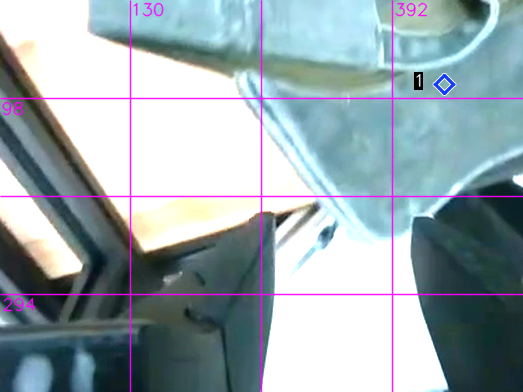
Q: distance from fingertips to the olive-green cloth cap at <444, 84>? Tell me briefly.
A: Measured from the fingertips, the olive-green cloth cap at <444, 84> is 8.3 centimetres away.
